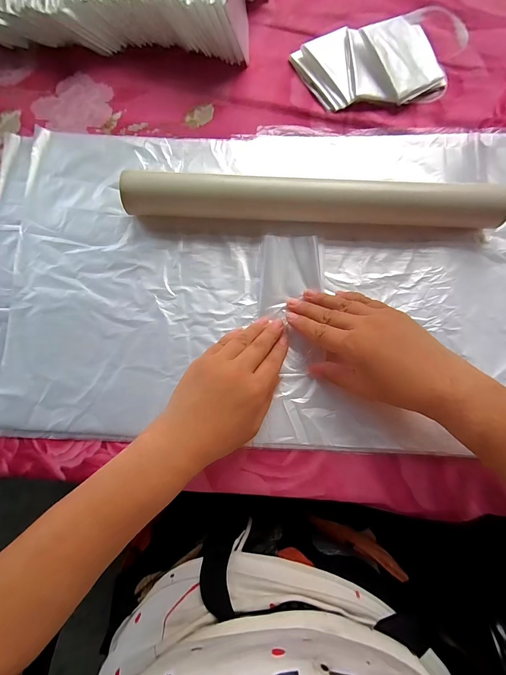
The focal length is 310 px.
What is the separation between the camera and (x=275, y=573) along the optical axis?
0.961ft

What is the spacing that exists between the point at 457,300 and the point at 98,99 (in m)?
0.430

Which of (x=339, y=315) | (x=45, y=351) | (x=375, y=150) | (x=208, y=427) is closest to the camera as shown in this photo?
(x=208, y=427)

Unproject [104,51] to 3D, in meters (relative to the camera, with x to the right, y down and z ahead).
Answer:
(-0.163, -0.313, 0.341)

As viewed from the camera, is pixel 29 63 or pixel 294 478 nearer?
pixel 294 478

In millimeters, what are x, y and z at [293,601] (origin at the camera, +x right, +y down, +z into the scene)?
(36, 234, 275)

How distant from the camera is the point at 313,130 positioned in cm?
33.2

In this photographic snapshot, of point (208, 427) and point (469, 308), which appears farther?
point (469, 308)

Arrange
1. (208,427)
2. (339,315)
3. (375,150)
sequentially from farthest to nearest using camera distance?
1. (375,150)
2. (339,315)
3. (208,427)

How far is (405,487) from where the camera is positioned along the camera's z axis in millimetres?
281

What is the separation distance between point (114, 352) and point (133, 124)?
246 mm

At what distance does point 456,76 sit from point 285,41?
0.634 ft

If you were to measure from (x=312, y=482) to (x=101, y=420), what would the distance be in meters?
0.204

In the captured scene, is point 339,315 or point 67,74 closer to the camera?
point 339,315

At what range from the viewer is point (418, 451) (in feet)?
0.910

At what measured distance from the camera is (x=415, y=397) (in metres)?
0.231

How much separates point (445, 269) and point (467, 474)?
0.191 metres

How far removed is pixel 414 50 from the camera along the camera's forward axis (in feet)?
1.086

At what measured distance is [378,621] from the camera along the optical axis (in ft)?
0.920

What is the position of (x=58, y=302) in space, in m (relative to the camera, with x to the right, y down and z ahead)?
(-0.190, -0.034, 0.303)

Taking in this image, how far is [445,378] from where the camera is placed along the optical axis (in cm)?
22.6

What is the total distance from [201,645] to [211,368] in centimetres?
19.5

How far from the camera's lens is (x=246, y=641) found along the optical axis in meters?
0.217
